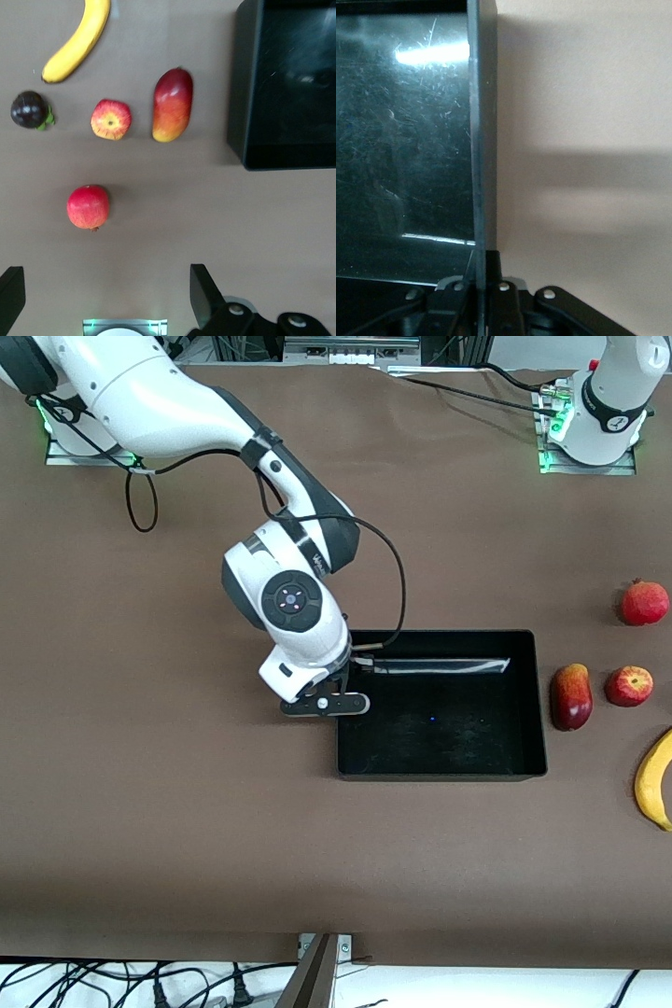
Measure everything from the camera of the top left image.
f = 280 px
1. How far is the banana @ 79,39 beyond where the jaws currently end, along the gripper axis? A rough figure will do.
around 28 cm
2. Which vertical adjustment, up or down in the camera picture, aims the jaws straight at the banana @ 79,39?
up
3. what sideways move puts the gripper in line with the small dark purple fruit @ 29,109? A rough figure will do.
left 14 cm
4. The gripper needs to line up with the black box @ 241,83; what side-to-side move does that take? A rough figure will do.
right 18 cm
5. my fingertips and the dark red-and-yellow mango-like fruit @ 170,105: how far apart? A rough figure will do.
around 32 cm
